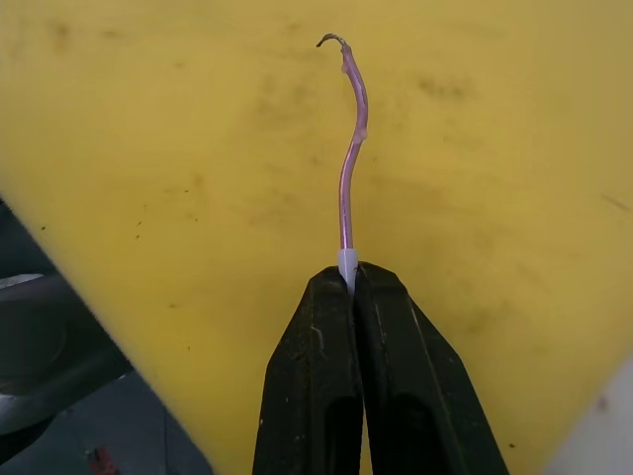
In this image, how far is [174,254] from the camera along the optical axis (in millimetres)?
124

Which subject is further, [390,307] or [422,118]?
[422,118]

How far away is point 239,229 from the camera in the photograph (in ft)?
0.420

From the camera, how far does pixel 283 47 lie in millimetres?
146

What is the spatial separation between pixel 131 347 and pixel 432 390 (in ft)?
0.299

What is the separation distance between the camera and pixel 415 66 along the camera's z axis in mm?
146

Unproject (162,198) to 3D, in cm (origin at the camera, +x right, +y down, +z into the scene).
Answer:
(-5.1, -1.3, 13.0)

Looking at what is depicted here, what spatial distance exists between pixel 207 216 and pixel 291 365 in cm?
7.7

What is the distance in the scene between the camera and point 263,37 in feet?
0.481

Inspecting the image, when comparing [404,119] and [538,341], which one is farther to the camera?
[404,119]

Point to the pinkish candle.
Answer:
[351,148]

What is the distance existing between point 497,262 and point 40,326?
0.278 m

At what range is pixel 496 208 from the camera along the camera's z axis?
13.2cm

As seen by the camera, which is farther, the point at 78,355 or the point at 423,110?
the point at 78,355

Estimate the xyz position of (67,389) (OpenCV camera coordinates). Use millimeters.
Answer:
(-171, 106, 266)

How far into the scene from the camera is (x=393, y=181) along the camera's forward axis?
0.134m

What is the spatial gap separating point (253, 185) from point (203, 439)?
78mm

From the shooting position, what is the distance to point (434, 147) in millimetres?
138
